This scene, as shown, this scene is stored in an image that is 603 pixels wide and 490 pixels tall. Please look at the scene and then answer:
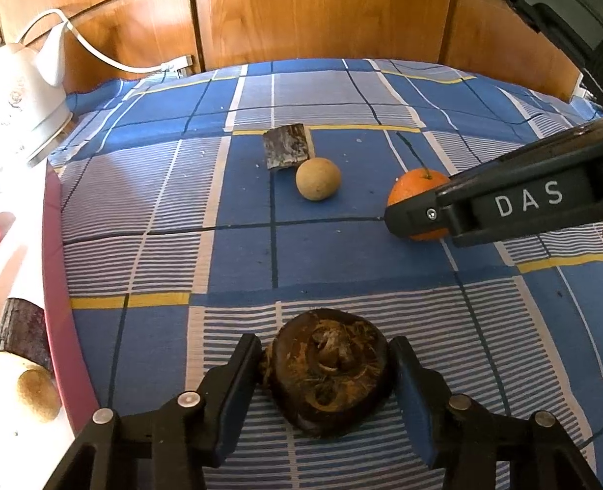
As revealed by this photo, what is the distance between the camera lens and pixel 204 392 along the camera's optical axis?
0.078m

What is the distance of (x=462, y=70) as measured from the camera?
0.417 metres

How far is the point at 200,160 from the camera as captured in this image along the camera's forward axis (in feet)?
0.703

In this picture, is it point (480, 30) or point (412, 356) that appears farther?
point (480, 30)

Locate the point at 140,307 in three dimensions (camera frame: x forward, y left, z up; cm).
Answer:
(13.3, 8.1, -3.0)

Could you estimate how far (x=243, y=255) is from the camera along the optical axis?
15.5 centimetres

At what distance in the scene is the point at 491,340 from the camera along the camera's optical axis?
118 mm

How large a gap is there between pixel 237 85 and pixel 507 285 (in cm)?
33.6

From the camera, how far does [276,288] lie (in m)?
0.142

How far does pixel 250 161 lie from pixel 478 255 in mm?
164

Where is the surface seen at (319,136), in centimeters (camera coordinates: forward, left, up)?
(23.3, -1.3, 8.8)

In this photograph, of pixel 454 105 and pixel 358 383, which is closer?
pixel 358 383

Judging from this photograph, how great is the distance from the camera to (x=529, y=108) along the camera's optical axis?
275mm

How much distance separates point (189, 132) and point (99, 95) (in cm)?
29.5

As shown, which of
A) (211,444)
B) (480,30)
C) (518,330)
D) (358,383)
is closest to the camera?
(211,444)

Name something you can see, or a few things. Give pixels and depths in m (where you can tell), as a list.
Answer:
- pink-rimmed tray (58, 294)
- cut wedge (287, 148): 0.178 m
- table (336, 255): 0.155 m
- white kettle (16, 108)
- tan round fruit (318, 179): 0.171 m

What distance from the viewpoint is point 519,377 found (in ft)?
0.339

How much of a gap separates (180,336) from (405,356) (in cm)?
9.5
